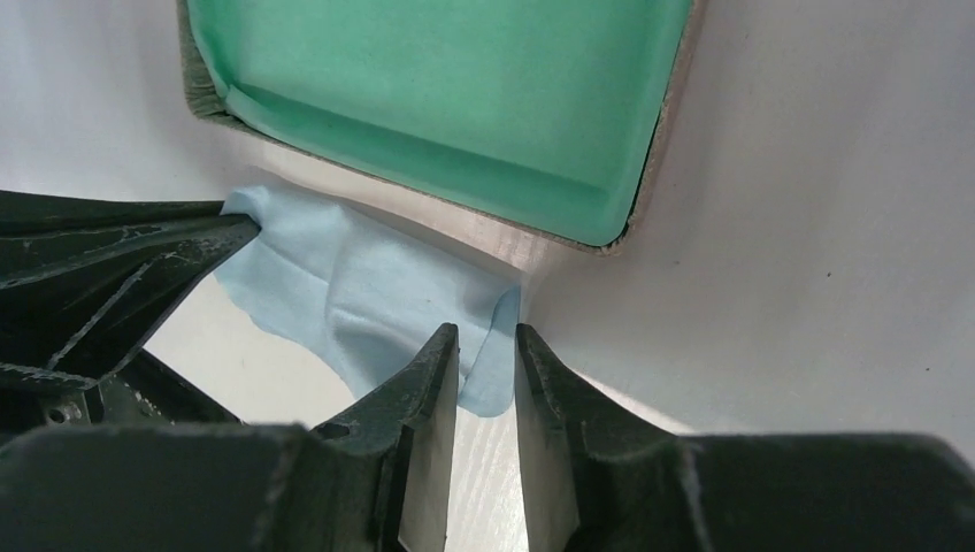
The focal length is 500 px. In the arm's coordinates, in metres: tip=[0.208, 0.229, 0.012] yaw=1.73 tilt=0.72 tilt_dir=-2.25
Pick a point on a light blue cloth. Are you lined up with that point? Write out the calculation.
Light blue cloth: at (339, 284)
Where the gripper would land if it went straight down: (492, 327)
Error right in the picture ~ -0.062 m
Error up in the picture ~ 0.002 m
Picture right, in the arm's axes = (cos(yaw), sin(yaw)) = (cos(1.73), sin(1.73)) = (-0.159, 0.987)
Picture up, in the arm's axes = (-sin(yaw), cos(yaw)) = (-0.987, -0.159)
Move = error right * picture right + error up * picture up = -0.062 * (-0.159, 0.987) + 0.002 * (-0.987, -0.159) = (0.008, -0.062) m
Target = tip + move = (0.208, 0.229) + (0.008, -0.062) = (0.216, 0.167) m
Distance to move = sqrt(0.008**2 + (-0.062)**2) = 0.063 m
Lined up (within 0.02 m)? 0.063 >= 0.02, so no
